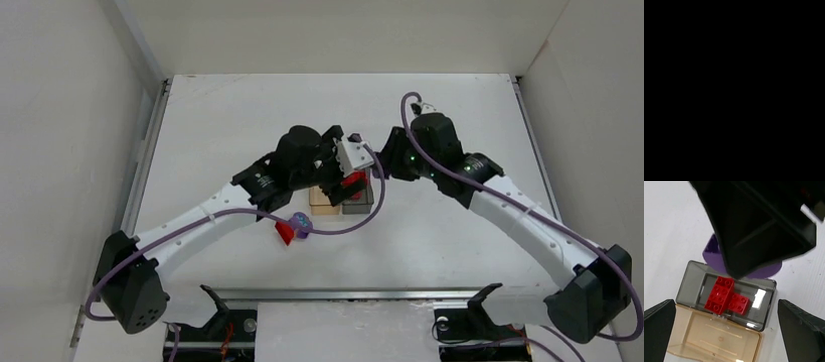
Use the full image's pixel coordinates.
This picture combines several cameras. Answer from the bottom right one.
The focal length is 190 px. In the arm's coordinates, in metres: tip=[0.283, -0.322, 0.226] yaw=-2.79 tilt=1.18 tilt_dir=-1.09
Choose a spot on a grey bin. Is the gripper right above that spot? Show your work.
Grey bin: at (694, 287)
Spot straight below the gripper: (765, 321)
Offset right in the picture ≈ -0.129 m
Offset up in the picture ≈ 0.066 m
Picture right, in the arm's axes = (cos(yaw), sin(yaw)) = (cos(-2.79), sin(-2.79)) = (-0.939, -0.344)
Picture up, in the arm's axes = (-sin(yaw), cos(yaw)) = (0.344, -0.939)
Move = offset right × picture right + offset up × picture up = -0.129 × (-0.939, -0.344) + 0.066 × (0.344, -0.939) = (0.144, -0.018) m
Target = tip + move = (0.283, -0.322) + (0.144, -0.018) = (0.427, -0.340) m
Length of the move = √(0.144² + (-0.018)²) = 0.145 m
Lined up (within 0.02 m)? 0.145 ≥ 0.02, so no
